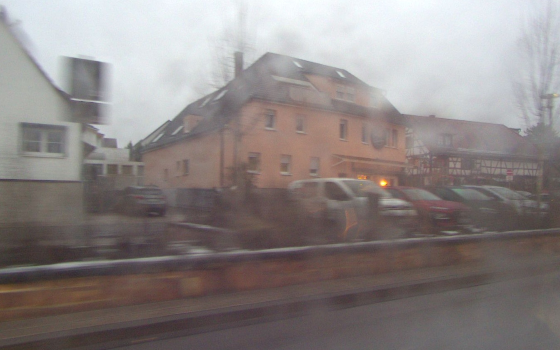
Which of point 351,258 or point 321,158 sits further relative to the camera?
point 321,158

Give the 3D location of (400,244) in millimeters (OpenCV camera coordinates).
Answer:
(2015, 1127, 7010)

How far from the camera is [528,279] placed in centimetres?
722

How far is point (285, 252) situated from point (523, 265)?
5130 millimetres

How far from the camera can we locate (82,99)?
241 inches

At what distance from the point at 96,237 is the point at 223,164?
18.5 meters

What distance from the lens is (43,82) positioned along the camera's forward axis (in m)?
16.7

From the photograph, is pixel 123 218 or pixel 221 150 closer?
pixel 123 218

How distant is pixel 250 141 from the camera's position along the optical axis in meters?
24.6

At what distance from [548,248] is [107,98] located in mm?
9882

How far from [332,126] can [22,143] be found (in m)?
18.7

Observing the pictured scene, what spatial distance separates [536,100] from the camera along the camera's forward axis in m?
11.6

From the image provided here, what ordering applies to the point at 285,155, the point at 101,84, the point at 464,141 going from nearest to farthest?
the point at 101,84 → the point at 285,155 → the point at 464,141

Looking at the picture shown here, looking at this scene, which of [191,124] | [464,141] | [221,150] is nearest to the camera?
[221,150]

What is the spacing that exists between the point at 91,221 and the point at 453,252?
6298mm

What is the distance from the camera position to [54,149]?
16.9 meters

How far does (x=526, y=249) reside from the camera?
30.4 ft

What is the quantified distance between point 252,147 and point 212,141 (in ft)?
8.21

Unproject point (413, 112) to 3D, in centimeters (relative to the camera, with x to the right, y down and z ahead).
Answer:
(1681, -750, 5306)

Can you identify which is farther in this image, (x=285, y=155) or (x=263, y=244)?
(x=285, y=155)

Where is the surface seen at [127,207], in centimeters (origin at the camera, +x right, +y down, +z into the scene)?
(-195, 40, 511)

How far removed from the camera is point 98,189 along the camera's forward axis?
5215 mm

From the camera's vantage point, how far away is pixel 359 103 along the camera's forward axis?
106ft
